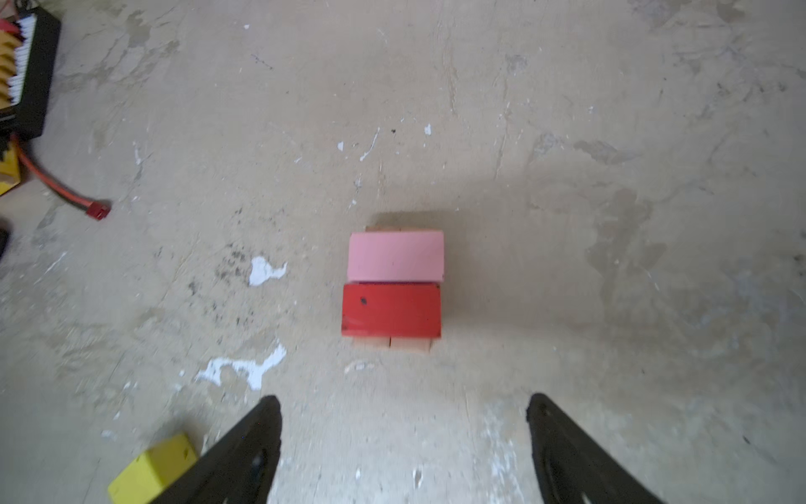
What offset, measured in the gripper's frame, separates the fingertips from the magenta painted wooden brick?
left: 0.005 m; up: 0.005 m; forward: 0.094 m
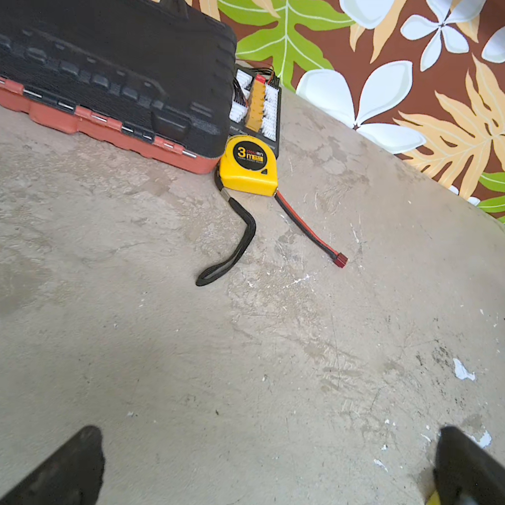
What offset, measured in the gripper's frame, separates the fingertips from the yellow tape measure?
left: 0.018 m; up: 0.013 m; forward: 0.262 m
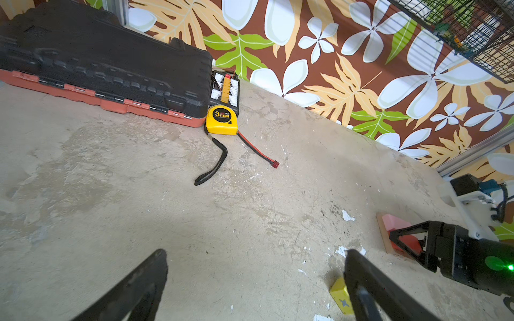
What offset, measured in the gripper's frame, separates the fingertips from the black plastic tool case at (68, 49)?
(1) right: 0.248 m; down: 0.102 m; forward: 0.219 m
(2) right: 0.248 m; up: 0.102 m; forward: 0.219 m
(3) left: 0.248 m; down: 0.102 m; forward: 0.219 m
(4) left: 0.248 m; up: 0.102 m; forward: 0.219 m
(4) left: 0.248 m; up: 0.102 m; forward: 0.219 m
